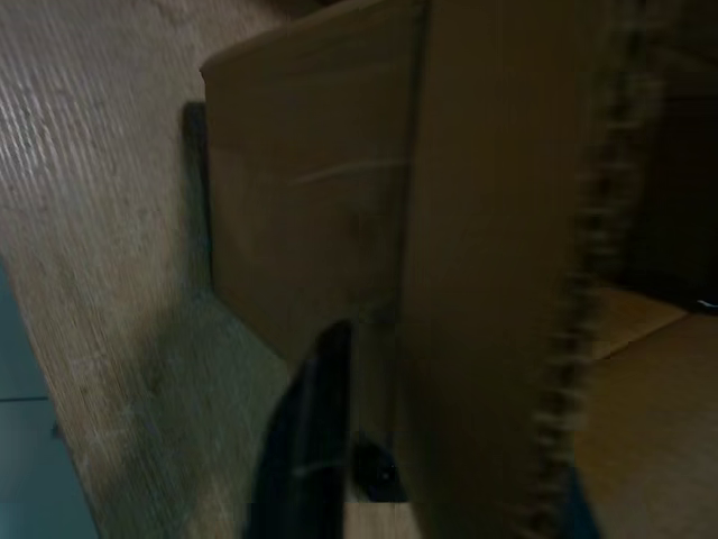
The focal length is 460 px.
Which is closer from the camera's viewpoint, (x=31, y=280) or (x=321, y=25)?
(x=321, y=25)

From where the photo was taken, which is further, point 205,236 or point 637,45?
point 205,236

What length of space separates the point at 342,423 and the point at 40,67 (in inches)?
9.36

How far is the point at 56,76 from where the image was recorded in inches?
8.67

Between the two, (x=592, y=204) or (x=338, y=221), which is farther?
(x=338, y=221)

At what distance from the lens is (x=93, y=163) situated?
0.225 meters

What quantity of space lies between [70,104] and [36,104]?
0.045 ft

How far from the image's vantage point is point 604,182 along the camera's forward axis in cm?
6.7

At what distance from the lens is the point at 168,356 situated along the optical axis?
9.39 inches

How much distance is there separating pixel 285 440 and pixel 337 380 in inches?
0.54

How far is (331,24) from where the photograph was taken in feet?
0.368

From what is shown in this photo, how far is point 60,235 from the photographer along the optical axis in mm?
214

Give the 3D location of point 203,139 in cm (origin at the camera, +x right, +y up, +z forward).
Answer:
(-8.9, 7.1, 25.9)

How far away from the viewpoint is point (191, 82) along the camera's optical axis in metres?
0.259

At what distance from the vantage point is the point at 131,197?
0.766 feet

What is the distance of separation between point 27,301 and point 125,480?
0.328 feet

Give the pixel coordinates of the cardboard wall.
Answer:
(472, 224)

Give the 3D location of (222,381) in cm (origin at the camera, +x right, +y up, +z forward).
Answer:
(-7.7, -6.5, 25.5)
